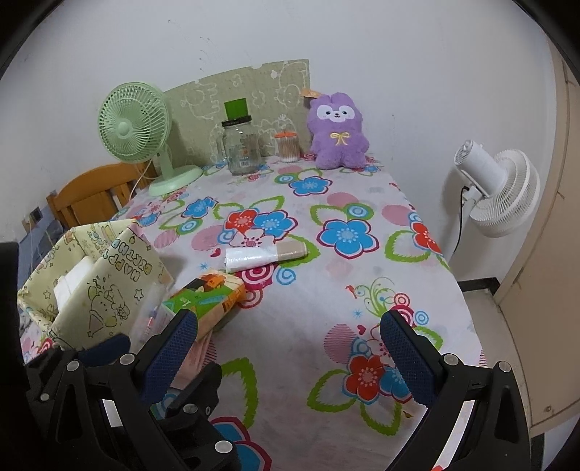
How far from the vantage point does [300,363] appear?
16.6 centimetres

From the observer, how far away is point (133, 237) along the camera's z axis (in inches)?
7.32

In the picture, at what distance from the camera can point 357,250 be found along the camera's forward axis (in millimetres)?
262

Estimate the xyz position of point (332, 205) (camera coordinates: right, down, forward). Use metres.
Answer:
(0.071, -0.069, 0.351)

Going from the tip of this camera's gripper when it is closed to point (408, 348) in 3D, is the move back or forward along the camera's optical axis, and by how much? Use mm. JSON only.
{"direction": "back", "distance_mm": 52}

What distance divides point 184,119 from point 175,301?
2.011 ft

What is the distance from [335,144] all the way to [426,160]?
0.35m

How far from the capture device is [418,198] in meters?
0.65

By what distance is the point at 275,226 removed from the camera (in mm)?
321

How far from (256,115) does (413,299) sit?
0.59 m

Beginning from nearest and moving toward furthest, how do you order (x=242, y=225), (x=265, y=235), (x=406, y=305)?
(x=406, y=305), (x=265, y=235), (x=242, y=225)

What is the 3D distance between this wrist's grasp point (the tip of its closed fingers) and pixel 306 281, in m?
0.11

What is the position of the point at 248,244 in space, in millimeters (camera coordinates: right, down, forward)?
(-53, -5, 294)

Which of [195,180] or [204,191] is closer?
[204,191]

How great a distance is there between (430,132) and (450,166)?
0.14 meters

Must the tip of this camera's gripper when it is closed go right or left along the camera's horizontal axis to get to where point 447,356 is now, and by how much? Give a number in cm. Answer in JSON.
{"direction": "right", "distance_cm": 6.1}

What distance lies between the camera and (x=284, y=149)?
1.730 feet

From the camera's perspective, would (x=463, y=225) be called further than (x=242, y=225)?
Yes

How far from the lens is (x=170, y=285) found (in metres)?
0.25

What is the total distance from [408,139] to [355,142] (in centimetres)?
23.6

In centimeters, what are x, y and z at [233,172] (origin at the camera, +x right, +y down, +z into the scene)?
(-13.4, -18.4, 51.2)

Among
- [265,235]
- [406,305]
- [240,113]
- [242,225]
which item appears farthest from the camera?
[240,113]

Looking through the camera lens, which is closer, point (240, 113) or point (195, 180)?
point (240, 113)

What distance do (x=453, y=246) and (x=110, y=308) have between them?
1046mm

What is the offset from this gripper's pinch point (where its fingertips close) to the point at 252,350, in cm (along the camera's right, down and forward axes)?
(-3.3, 5.3, 5.0)

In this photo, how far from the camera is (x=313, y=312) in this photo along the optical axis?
203 millimetres

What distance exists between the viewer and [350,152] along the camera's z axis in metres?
0.45
